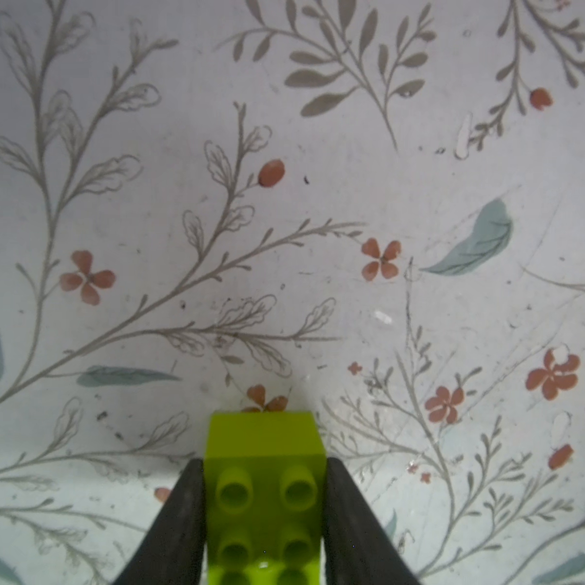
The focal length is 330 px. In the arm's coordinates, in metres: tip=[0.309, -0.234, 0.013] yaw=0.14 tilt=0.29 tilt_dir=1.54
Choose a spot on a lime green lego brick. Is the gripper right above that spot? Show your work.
Lime green lego brick: at (263, 437)
Spot straight below the gripper: (269, 474)
Error right in the image ≈ -0.001 m
Error up in the image ≈ 0.014 m
Image right, in the arm's axes = (cos(yaw), sin(yaw)) = (cos(0.14), sin(0.14)) = (0.990, 0.140)
Image up, in the arm's axes = (-sin(yaw), cos(yaw)) = (-0.140, 0.990)
Move = error right × image right + error up × image up = -0.001 × (0.990, 0.140) + 0.014 × (-0.140, 0.990) = (-0.003, 0.014) m
Goal = tip + move = (0.309, -0.234) + (-0.003, 0.014) = (0.306, -0.220) m
Length of the move = √((-0.003)² + 0.014²) = 0.014 m
Lined up (within 0.02 m)? 0.014 < 0.02, so yes
